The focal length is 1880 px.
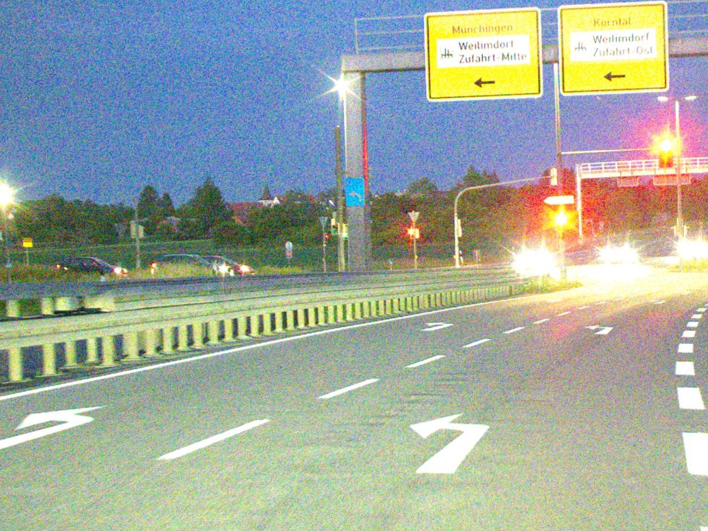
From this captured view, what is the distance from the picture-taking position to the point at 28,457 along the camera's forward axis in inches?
569

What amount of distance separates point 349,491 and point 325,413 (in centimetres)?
649

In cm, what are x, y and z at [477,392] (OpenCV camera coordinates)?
(146, 149, 2209)

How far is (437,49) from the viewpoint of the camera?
48775 millimetres

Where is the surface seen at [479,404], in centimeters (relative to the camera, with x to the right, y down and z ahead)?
(134, 148, 2010)

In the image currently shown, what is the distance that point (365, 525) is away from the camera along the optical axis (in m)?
10.9

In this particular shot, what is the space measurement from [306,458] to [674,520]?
4148mm

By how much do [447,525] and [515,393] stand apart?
37.2ft

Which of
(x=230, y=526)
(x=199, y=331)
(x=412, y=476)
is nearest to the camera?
(x=230, y=526)

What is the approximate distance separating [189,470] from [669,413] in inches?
299

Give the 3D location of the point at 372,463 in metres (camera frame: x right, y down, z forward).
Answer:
(0.14, 1.50, 14.31)

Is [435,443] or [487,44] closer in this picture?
[435,443]

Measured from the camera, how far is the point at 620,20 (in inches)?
1888

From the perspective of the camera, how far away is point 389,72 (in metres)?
49.4

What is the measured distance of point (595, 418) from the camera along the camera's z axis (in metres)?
18.7

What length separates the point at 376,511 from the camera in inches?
453

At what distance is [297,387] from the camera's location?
22587 mm

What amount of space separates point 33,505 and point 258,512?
1431 millimetres

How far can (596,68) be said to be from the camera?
158 ft

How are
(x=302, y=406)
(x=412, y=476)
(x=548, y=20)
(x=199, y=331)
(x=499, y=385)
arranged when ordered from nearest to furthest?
(x=412, y=476) < (x=302, y=406) < (x=499, y=385) < (x=199, y=331) < (x=548, y=20)

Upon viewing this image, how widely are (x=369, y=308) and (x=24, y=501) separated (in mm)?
33273

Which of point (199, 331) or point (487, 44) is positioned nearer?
point (199, 331)

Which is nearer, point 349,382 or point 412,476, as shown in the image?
point 412,476
